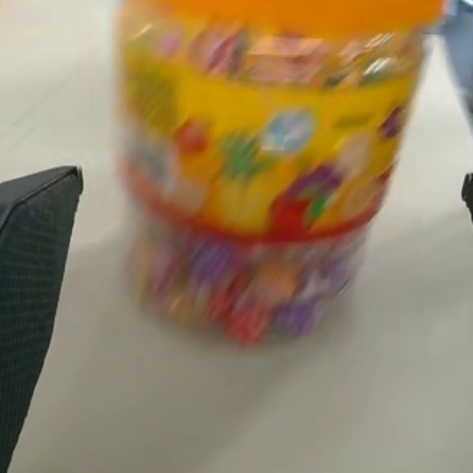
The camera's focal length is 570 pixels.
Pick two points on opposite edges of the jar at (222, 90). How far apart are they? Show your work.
True span ≈ 12.3 cm
Edges: (117, 58), (400, 146)
Span in pixels = √((400 − 117)² + (146 − 58)²) = 296 px
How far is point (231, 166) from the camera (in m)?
0.221
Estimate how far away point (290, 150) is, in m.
0.215
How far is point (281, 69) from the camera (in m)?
0.198
